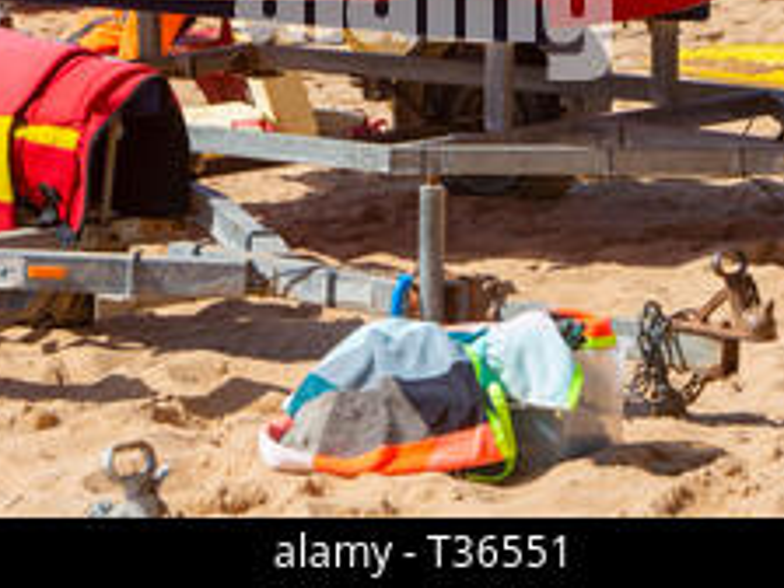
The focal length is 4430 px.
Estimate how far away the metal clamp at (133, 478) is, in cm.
794.1
